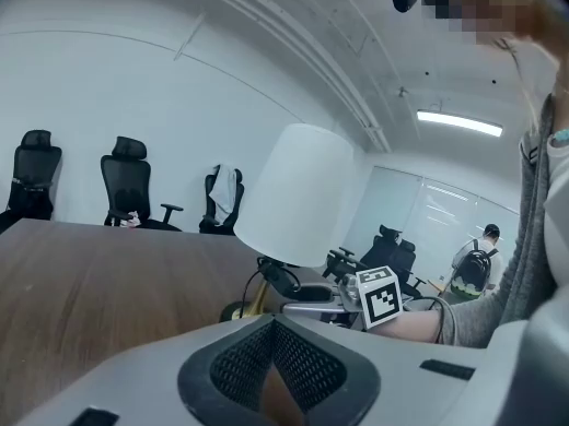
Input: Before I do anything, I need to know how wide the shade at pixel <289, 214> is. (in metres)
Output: Looks like 0.117 metres.
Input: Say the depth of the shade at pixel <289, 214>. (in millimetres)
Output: Roughly 191 millimetres.
